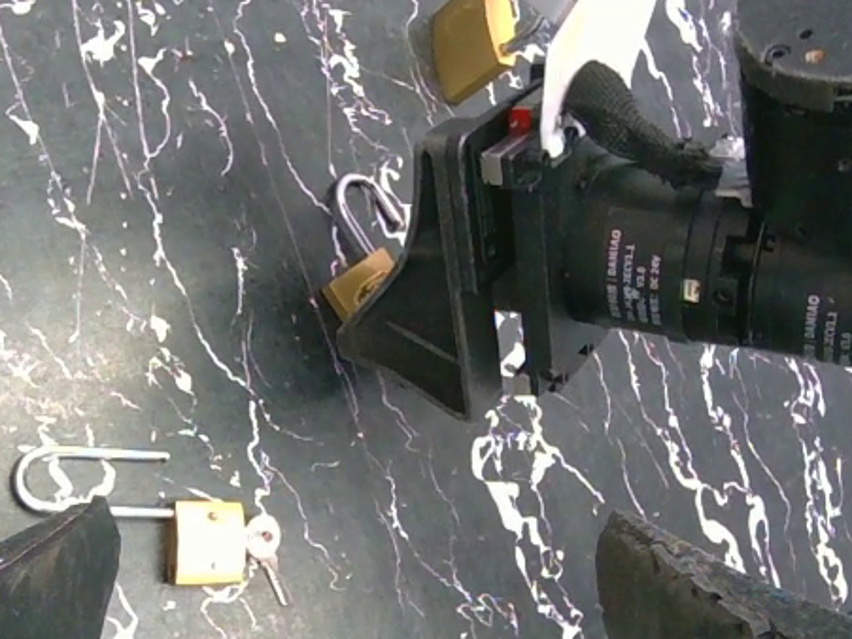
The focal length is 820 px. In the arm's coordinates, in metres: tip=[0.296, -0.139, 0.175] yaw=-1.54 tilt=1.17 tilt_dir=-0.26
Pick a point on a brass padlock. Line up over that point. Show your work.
Brass padlock: at (473, 23)
Spot straight below the gripper: (90, 547)
Error right in the picture ≈ 0.150 m
Error up in the picture ≈ 0.246 m
Picture right, in the arm's axes = (cos(yaw), sin(yaw)) = (cos(-1.54), sin(-1.54)) = (0.031, -1.000)
Picture up, in the arm's axes = (-sin(yaw), cos(yaw)) = (1.000, 0.031)
Move = error right × picture right + error up × picture up = 0.150 × (0.031, -1.000) + 0.246 × (1.000, 0.031) = (0.251, -0.142) m
Target = tip + move = (0.296, -0.139) + (0.251, -0.142) = (0.547, -0.281) m
Length of the move = √(0.251² + (-0.142)²) = 0.288 m
Already lined up (within 0.02 m)? 0.288 ≥ 0.02, so no
